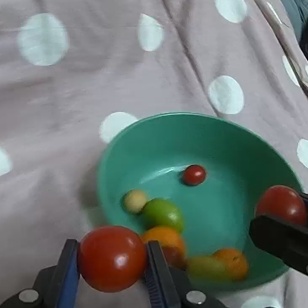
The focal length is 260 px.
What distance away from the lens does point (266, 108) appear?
0.44 metres

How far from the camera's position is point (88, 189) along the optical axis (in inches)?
10.63

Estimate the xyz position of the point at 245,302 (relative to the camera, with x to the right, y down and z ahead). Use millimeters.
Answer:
(96, 142, 214)

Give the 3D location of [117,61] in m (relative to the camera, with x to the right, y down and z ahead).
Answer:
(-0.054, -0.148, 0.393)

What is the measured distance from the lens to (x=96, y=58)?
0.36 m

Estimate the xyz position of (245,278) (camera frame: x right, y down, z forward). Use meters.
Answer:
(0.089, 0.111, 0.208)

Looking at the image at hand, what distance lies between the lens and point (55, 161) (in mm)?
311

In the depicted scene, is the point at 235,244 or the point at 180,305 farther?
the point at 235,244

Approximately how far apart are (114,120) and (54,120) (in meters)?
0.09

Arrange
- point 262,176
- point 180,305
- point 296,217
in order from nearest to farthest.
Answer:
point 180,305, point 296,217, point 262,176

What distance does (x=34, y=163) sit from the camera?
11.95 inches

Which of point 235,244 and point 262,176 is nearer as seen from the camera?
point 235,244

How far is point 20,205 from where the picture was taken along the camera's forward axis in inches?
9.77

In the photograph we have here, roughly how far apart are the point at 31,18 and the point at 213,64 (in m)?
0.31

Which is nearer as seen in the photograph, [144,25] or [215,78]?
[144,25]

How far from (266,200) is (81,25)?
1.049 ft

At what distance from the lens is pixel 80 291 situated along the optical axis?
0.634ft

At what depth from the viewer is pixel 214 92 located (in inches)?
17.29

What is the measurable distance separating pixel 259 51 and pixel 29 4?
40.2 centimetres

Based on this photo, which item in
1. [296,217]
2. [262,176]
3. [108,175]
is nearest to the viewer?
[296,217]

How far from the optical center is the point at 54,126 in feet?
1.12

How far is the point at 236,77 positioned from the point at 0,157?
40.7cm

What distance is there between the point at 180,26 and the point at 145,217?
349mm
